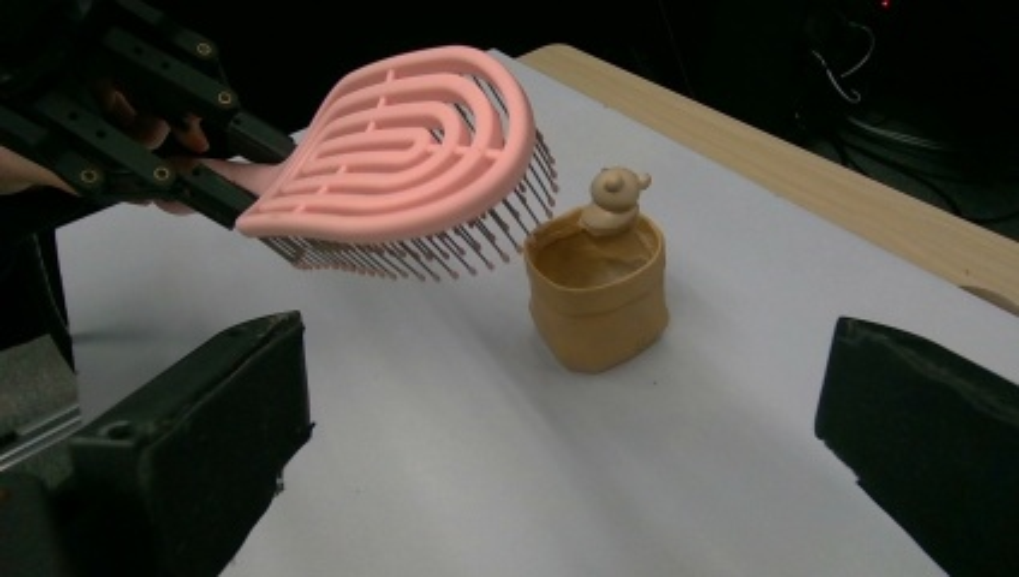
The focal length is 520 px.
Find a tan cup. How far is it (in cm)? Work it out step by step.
Location: (585, 306)
Edge pixels: (531, 293), (663, 287)
Size in pixels = sqrt((663 - 531)**2 + (293 - 287)**2) = 132 px
Actual size ~ 7.2 cm
Distance = focal length * actual size / size in pixels = 520 * 7.2 / 132 = 28.4 cm
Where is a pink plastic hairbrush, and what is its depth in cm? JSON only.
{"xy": [412, 179], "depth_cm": 14.6}
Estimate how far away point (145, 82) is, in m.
0.21
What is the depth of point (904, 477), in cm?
7.4
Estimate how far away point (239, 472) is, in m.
0.07
